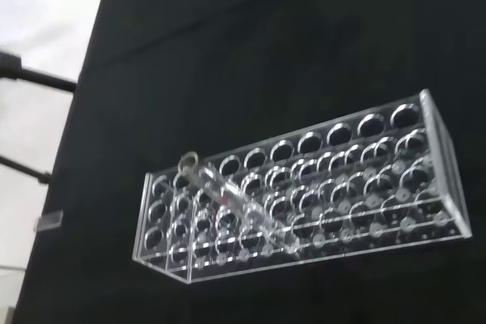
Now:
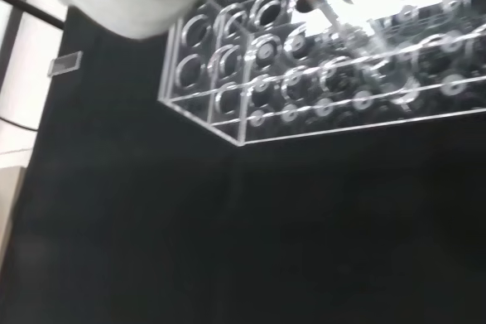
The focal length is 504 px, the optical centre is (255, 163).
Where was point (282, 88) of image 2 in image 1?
[215, 245]
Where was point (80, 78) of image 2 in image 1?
[62, 233]
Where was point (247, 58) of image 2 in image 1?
[191, 230]
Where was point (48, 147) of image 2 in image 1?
[34, 290]
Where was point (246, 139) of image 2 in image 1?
[192, 278]
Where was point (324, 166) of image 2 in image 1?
[245, 297]
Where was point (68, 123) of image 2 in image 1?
[51, 269]
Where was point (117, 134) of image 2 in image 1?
[94, 278]
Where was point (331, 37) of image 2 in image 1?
[244, 213]
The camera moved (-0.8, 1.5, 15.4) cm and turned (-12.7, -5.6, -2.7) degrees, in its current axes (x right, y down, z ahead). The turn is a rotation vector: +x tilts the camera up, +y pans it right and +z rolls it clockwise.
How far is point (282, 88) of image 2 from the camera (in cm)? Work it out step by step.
Same point in image 1: (215, 245)
Lens distortion: small
Without the rotation = (215, 245) rotated by (12.7, 5.6, 2.7) degrees = (264, 132)
Parallax in y = 132 - 88 = 44 px
Pixels from centre = 132 - 163 = -31 px
Depth = (focal length * move down - pixels from centre * move ahead) / parallax = (504 * 1.5 - (-31) * 15.4) / 44 = (756 - (-477.4)) / 44 = 1233.4 / 44 = 28.0 cm
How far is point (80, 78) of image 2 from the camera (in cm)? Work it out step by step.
Same point in image 1: (62, 233)
Lens distortion: small
Without the rotation = (62, 233) rotated by (12.7, 5.6, 2.7) degrees = (117, 113)
Parallax in x = 117 - 80 = 37 px
Pixels from centre = 117 - 255 = -138 px
Depth = (focal length * move right - pixels from centre * move ahead) / parallax = (504 * (-0.8) - (-138) * 15.4) / 37 = (-403.2 - (-2125.2)) / 37 = 1722 / 37 = 46.5 cm
